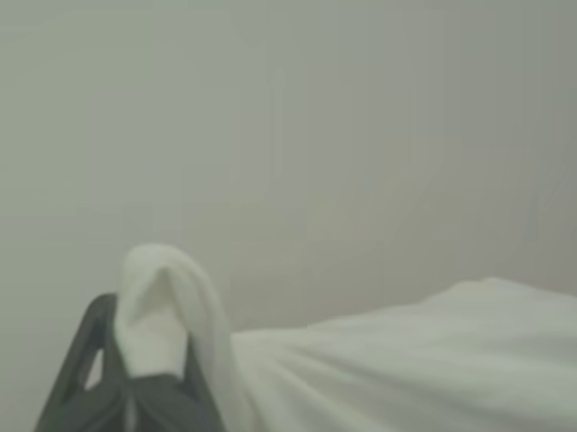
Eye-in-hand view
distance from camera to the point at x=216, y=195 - 284 millimeters.
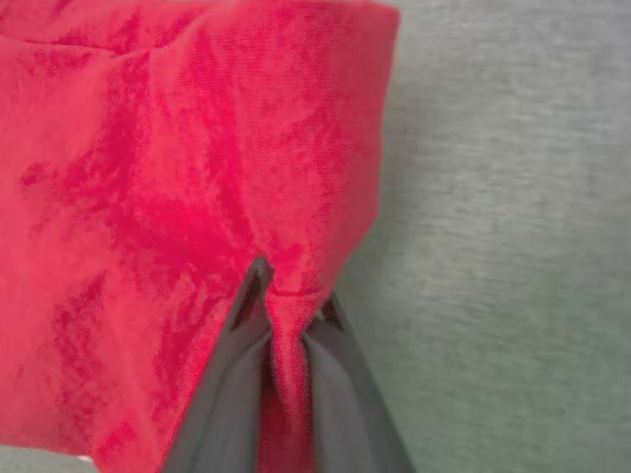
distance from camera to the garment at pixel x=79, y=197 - 130 millimeters.
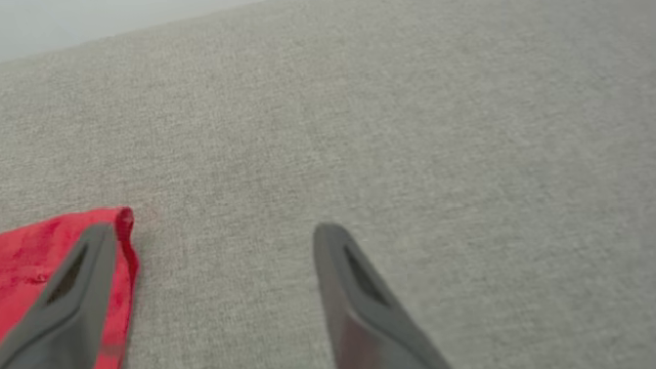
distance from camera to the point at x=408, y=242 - 197 millimeters.
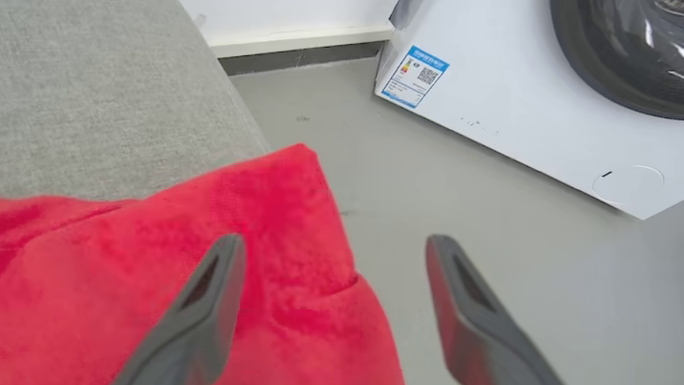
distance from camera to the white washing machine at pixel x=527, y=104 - 710 millimeters.
